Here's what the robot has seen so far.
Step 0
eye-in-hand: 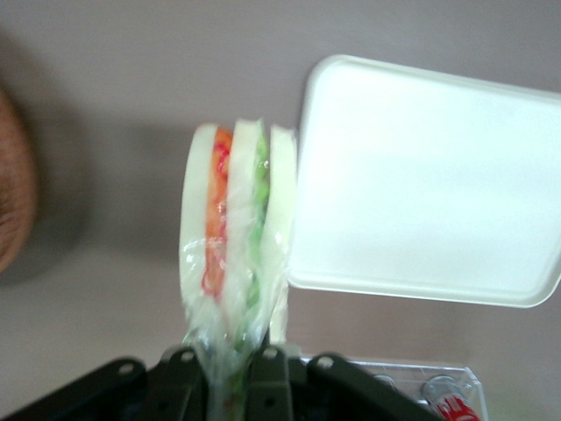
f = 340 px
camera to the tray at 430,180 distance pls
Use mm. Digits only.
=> 397
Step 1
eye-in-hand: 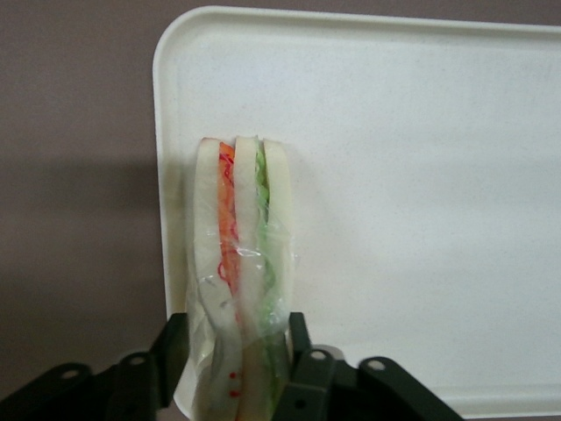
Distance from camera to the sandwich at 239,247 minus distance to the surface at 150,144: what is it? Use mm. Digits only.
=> -59
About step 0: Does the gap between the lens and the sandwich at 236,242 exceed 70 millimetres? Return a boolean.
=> true
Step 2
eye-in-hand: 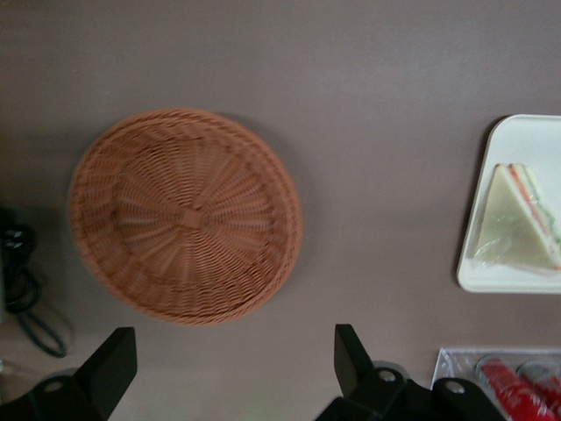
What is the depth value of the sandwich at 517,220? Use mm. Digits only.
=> 493
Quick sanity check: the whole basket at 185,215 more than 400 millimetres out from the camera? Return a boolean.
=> true
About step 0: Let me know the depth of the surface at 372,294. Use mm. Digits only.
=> 449
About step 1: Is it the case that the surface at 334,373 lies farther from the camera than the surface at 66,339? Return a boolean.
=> false
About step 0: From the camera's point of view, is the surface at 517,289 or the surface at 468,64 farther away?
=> surface at 517,289
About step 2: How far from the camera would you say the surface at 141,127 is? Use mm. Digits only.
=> 394
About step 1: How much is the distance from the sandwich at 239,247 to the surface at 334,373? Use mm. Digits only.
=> 63
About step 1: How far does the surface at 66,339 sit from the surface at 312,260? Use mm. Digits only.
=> 173
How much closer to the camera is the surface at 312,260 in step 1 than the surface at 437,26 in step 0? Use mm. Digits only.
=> 116
